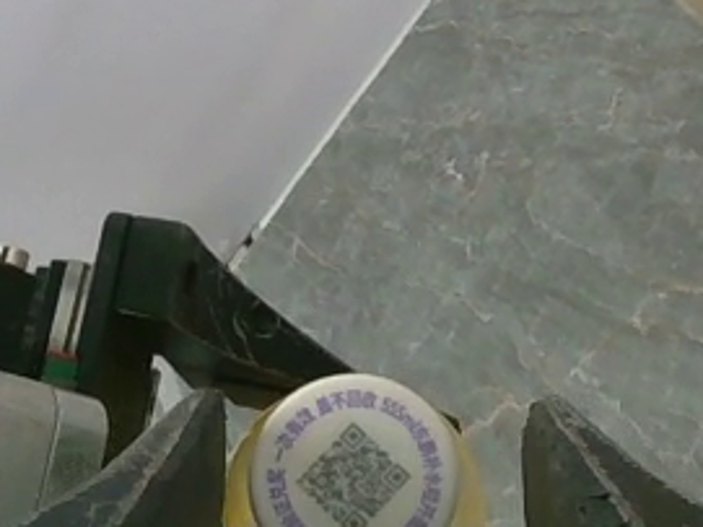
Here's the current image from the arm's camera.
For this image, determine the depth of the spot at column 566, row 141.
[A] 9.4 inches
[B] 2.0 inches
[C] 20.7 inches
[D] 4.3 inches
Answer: C
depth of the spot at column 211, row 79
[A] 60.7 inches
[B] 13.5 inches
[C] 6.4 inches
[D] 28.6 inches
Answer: D
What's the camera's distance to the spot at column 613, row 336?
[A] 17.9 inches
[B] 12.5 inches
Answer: A
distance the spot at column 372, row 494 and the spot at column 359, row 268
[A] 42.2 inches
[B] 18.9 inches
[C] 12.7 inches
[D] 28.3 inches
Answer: B
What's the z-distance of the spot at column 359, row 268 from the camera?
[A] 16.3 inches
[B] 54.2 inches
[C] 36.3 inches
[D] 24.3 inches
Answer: D
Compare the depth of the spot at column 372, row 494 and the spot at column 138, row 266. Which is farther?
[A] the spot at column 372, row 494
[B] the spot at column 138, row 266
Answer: B
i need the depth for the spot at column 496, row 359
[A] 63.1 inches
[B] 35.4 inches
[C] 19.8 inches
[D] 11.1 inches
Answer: C
